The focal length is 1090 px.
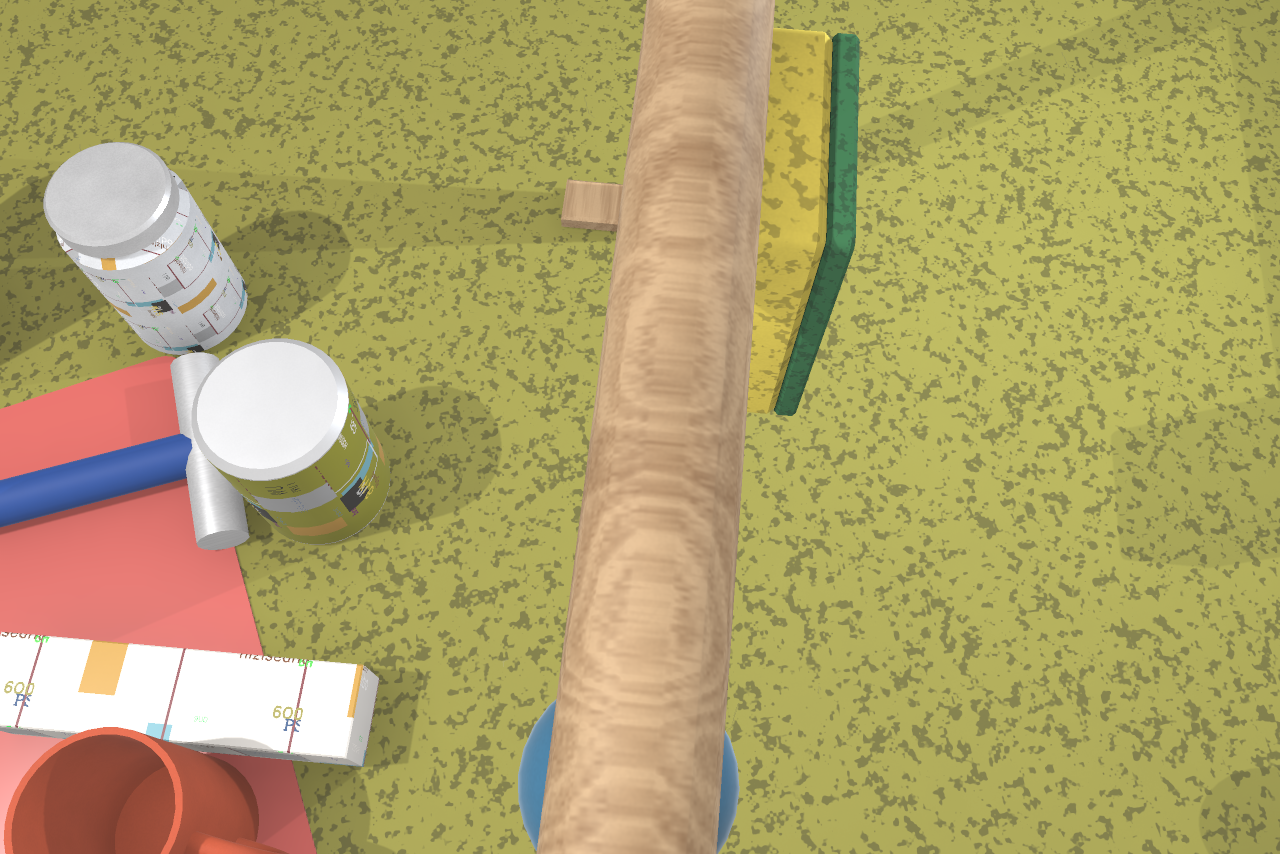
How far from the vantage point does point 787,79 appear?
0.793 feet

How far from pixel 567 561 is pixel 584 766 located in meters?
0.440

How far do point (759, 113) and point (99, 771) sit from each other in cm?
45.3

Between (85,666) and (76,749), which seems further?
(85,666)

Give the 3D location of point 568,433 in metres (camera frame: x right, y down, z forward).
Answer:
(-0.041, 0.004, 0.631)

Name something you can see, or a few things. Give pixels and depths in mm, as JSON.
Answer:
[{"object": "box", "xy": [188, 697], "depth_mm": 530}, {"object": "can", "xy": [292, 440], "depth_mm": 509}]

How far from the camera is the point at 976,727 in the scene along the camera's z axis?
0.569 metres

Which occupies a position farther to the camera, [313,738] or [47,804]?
[313,738]

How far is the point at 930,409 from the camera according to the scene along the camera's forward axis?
640 millimetres

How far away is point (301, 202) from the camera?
0.691 m

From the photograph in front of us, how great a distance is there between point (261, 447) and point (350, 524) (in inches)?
3.67

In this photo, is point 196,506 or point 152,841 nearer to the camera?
point 152,841

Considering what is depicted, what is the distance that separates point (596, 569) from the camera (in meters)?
0.176

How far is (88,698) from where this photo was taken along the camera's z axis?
1.735 feet

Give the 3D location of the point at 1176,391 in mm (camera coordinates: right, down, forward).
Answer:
(318, -21, 647)

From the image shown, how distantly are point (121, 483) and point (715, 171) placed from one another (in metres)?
0.496

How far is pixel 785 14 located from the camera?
2.483ft

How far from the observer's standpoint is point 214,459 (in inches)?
19.96
